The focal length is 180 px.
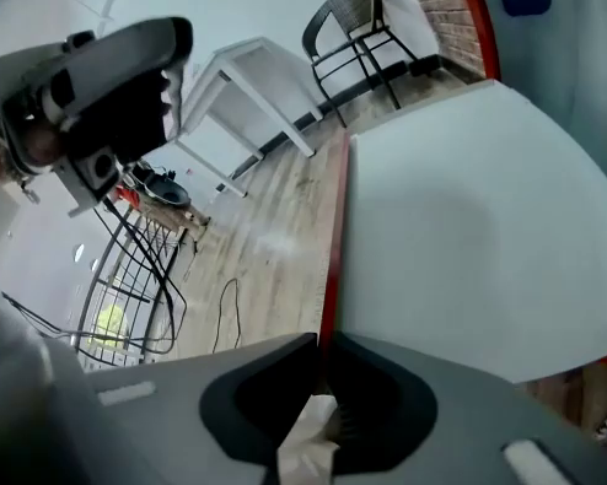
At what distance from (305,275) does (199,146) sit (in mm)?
1973

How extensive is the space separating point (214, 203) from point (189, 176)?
547mm

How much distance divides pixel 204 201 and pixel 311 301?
9.232 feet

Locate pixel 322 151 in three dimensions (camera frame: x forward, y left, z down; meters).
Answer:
(1.006, -0.101, -0.526)

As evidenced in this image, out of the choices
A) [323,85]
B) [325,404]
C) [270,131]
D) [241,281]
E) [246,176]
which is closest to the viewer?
[325,404]

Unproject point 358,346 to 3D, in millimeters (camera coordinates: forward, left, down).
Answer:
(83, -26, 53)

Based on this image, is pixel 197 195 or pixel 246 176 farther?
pixel 197 195

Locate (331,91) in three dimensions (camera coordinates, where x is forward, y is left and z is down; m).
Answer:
(1.131, -0.173, -1.107)

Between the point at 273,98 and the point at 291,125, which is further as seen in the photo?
the point at 273,98

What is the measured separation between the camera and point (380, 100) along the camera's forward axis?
89.9 centimetres

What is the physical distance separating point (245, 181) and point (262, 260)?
1.240 meters

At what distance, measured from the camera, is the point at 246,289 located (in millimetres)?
865

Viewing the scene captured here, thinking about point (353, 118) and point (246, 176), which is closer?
point (353, 118)

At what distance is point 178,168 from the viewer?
225.0 centimetres

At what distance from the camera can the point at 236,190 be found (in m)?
1.516

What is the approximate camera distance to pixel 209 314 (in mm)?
1032

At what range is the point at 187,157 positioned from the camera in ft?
3.957

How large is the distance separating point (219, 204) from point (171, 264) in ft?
4.969

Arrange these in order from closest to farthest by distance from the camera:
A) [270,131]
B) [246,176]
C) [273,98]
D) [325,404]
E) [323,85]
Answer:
1. [325,404]
2. [323,85]
3. [273,98]
4. [270,131]
5. [246,176]

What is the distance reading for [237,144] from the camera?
1.709 m

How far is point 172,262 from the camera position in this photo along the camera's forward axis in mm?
2736

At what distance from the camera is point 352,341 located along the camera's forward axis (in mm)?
89

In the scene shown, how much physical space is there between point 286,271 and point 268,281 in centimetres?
11.1
